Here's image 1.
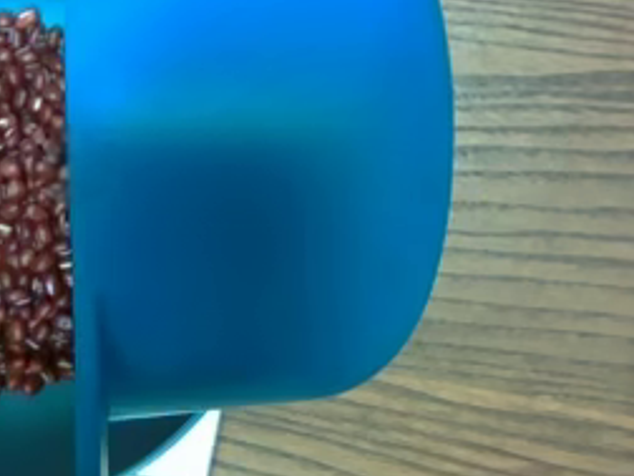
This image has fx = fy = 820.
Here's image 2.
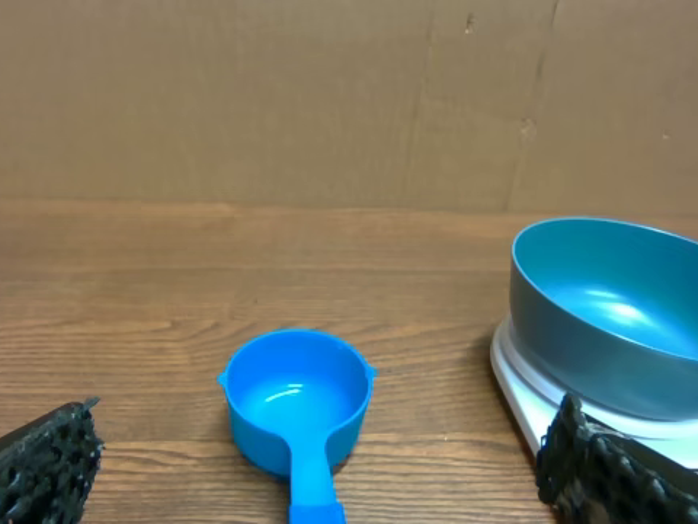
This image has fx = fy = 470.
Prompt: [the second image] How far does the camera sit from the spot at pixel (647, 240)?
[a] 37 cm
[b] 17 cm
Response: [a]

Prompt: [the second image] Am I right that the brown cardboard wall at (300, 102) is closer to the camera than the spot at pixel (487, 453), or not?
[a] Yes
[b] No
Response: [b]

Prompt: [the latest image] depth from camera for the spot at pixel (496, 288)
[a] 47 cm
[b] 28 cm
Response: [a]

